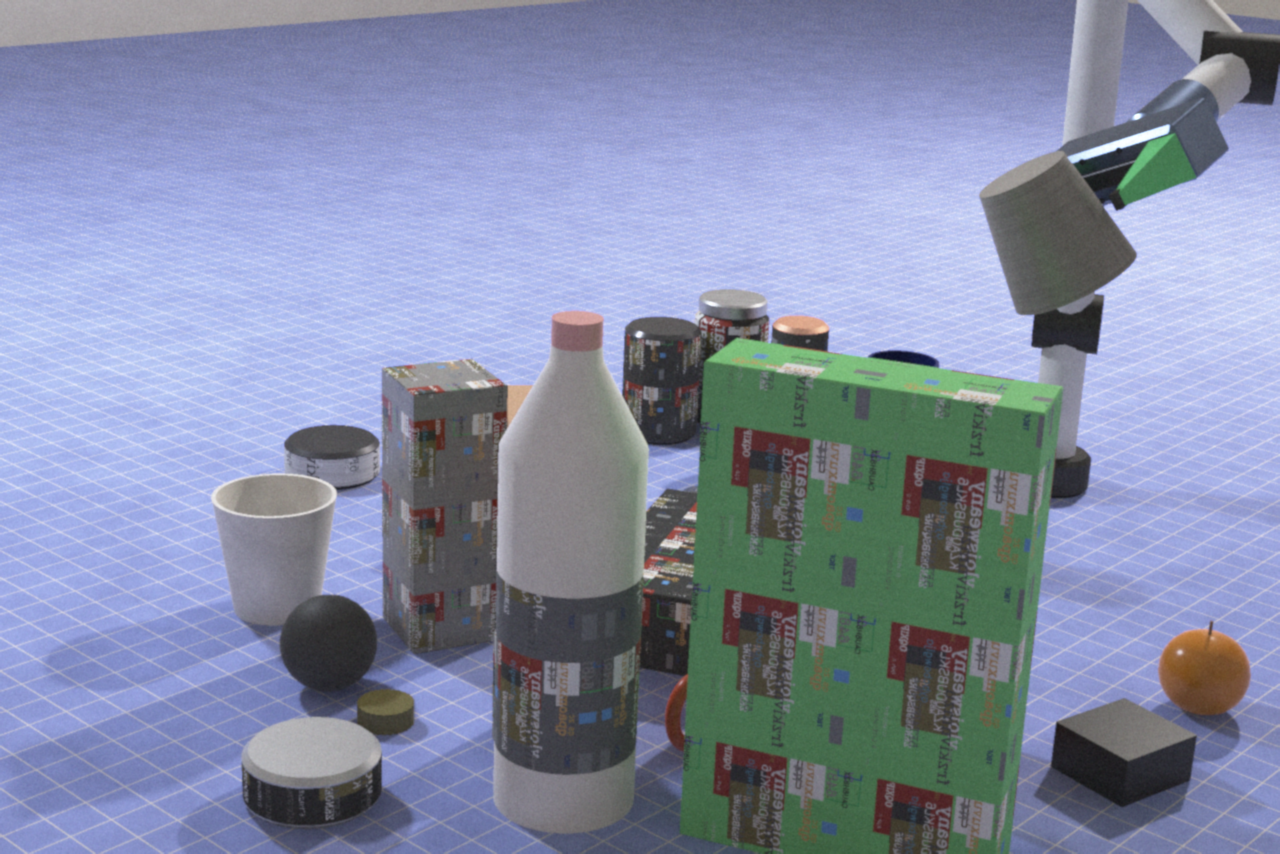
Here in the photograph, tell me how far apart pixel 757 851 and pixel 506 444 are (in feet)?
0.94

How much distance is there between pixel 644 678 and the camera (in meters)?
1.35

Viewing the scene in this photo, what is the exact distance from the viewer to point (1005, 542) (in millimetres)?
1015

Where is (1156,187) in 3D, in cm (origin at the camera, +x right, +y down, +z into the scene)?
(35.2, -16.3, 129.2)

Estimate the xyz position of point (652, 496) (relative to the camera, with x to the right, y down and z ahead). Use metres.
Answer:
(0.011, 0.062, 1.690)

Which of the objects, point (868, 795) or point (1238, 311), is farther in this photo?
point (1238, 311)

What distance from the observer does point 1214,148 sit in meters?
1.33

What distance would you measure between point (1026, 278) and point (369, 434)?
66.7cm

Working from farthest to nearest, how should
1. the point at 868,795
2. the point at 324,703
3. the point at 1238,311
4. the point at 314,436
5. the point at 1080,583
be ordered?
the point at 1238,311, the point at 314,436, the point at 1080,583, the point at 324,703, the point at 868,795

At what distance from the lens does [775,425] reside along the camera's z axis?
1.05 meters

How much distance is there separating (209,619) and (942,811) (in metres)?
0.60

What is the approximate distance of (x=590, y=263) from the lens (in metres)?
2.49

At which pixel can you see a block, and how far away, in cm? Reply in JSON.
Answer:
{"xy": [1123, 751], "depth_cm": 120.1}

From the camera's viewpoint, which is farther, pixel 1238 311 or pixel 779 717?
pixel 1238 311

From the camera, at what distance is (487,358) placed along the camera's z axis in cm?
207.0

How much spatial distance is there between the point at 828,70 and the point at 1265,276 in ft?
6.13

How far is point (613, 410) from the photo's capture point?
1086 mm

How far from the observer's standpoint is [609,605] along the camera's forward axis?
1104 millimetres
